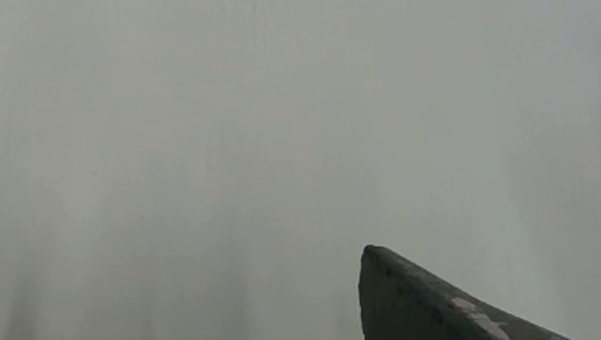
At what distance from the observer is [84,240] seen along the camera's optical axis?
0.21 metres

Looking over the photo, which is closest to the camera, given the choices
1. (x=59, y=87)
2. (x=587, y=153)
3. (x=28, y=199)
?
(x=28, y=199)

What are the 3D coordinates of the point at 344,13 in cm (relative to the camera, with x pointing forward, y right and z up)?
(27.0, 1.4, 5.7)

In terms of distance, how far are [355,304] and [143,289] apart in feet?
0.21

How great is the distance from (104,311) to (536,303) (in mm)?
130

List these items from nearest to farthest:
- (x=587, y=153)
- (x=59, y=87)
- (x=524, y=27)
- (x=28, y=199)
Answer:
(x=28, y=199) < (x=59, y=87) < (x=587, y=153) < (x=524, y=27)

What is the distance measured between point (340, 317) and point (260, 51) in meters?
0.10

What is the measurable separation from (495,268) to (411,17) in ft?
0.33

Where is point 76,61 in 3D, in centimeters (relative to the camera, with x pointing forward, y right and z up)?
(23.6, -7.8, 3.8)

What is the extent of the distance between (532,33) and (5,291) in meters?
0.21

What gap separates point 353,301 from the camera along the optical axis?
217 millimetres

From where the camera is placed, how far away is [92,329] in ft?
0.64

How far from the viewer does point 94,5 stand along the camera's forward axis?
0.819ft

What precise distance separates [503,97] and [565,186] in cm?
3.7

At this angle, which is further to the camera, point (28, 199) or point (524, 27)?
point (524, 27)

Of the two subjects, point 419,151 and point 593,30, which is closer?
point 419,151

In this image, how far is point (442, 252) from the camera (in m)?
0.23

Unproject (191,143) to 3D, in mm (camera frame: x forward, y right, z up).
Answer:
(231, -36, 9)

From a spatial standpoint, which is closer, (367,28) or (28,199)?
(28,199)

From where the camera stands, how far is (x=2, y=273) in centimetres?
19.6

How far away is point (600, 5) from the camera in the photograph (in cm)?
29.6

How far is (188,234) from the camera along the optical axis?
0.21 m

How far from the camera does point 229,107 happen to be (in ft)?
0.79
